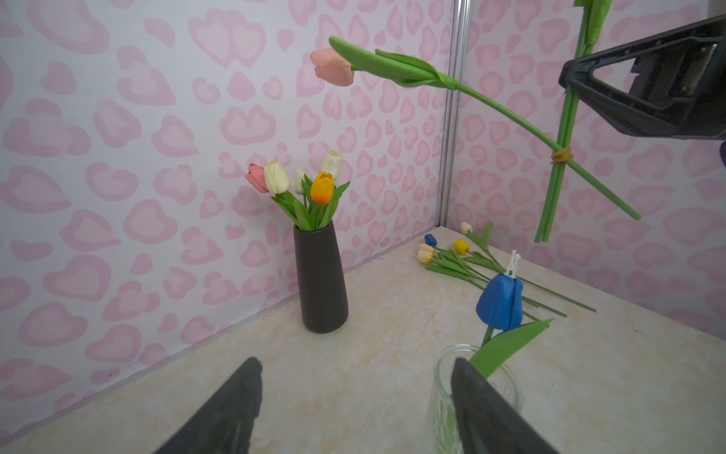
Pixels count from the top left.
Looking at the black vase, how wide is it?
My estimate is 3.3 inches.
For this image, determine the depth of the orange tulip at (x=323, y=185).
It's roughly 13.6 inches from the lens.
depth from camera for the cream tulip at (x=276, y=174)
14.2 inches or so.
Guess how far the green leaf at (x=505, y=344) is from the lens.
The green leaf at (x=505, y=344) sits about 7.8 inches away.
